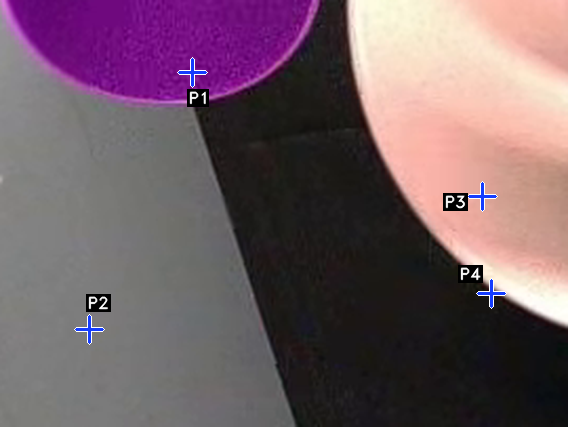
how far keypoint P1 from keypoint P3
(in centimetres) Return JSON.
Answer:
{"estimate_cm": 11.0}
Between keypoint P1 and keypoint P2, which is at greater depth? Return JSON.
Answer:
{"estimate": "keypoint P2"}
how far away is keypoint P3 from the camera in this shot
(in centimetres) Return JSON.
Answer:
{"estimate_cm": 24.1}
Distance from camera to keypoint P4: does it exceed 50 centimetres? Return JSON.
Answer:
{"estimate": false}
